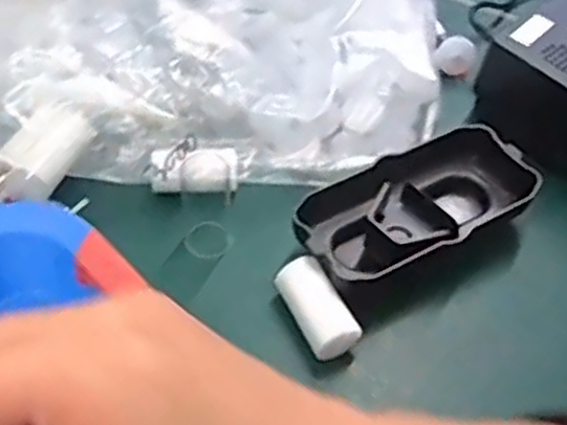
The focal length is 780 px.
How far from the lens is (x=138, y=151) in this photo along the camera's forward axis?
0.367m

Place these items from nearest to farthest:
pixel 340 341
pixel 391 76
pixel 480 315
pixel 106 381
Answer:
pixel 106 381 < pixel 340 341 < pixel 480 315 < pixel 391 76

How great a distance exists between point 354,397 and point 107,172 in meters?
0.148

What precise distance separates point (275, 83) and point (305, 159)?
0.157 feet

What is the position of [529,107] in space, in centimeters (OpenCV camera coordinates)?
(12.7, -5.4, 40.5)

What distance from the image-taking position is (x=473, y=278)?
36.3cm

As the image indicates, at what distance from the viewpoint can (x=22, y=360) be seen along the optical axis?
161 mm

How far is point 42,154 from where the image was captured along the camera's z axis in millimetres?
352

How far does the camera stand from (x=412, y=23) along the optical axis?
0.445 meters

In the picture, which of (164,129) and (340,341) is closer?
(340,341)

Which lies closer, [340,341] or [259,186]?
[340,341]

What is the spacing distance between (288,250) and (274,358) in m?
0.052

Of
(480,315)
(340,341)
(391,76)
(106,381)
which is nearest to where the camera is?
(106,381)

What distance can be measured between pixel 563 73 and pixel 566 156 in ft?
0.156

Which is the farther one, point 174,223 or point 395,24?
point 395,24

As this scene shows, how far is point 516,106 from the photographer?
0.407 meters

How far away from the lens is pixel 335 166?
1.238ft

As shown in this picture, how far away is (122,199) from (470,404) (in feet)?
0.588

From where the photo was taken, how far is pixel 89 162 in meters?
0.355

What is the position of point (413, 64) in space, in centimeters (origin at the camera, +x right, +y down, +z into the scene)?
(6.8, -7.8, 41.0)

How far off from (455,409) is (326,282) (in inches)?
2.96

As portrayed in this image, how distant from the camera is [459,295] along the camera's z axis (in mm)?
359

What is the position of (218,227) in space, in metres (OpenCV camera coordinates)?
(-0.030, 0.007, 0.363)
